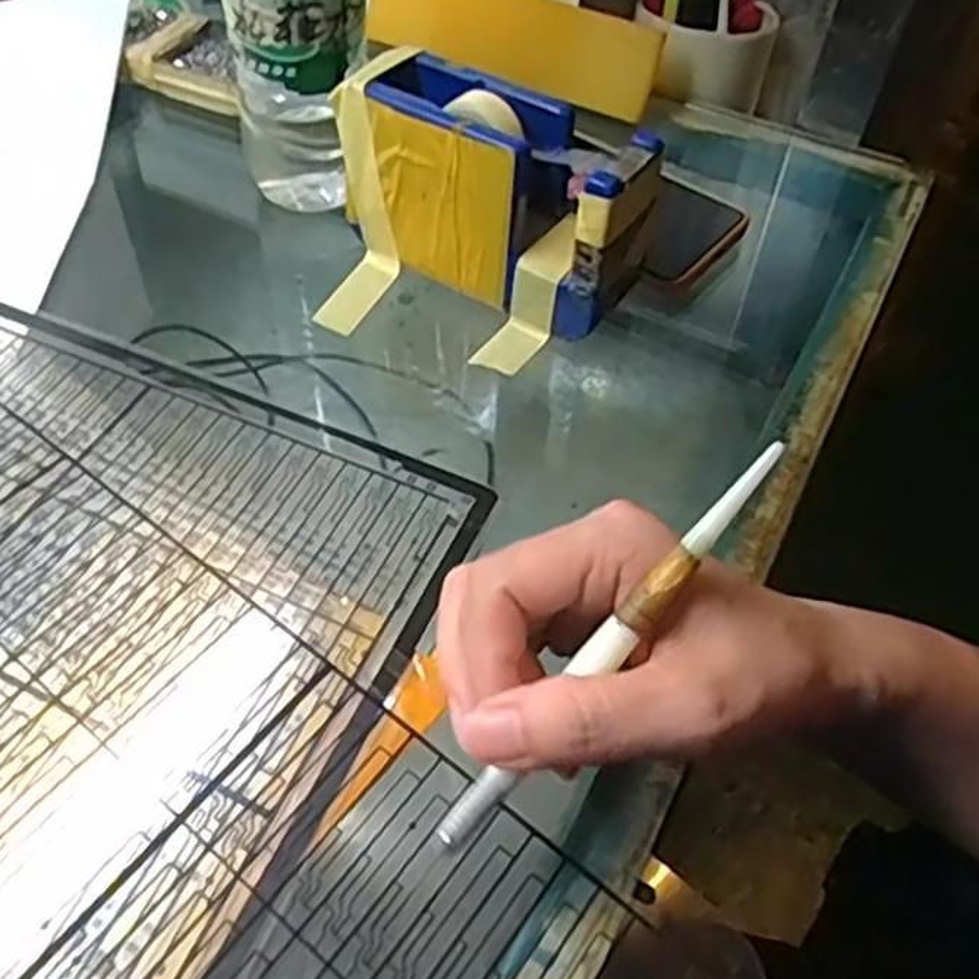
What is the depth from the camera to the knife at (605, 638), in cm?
24.0
